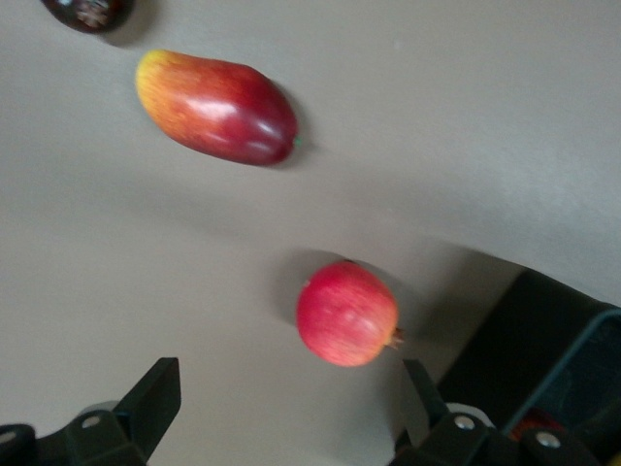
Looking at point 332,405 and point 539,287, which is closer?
point 539,287

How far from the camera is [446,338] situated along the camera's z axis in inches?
13.42

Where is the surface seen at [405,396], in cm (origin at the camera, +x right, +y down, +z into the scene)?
(3.5, 6.1, 14.4)

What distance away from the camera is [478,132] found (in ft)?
0.958

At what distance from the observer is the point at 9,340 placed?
0.364 meters

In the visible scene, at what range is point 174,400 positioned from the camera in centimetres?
14.6

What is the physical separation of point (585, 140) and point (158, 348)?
0.408m

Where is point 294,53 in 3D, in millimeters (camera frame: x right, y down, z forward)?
(-14, -139, 284)

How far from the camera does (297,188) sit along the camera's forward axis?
1.020 ft

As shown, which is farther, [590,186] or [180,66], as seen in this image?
[590,186]

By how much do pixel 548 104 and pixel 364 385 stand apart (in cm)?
28.6

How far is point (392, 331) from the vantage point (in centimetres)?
28.0

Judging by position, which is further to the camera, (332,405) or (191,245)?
(332,405)

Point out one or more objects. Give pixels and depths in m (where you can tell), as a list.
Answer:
- dark fruit (88, 11)
- oval fruit (218, 107): 0.245 m

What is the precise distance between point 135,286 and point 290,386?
0.568ft

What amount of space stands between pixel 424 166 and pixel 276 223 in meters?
0.130

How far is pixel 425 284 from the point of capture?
328 mm

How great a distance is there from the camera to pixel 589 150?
29.2 cm
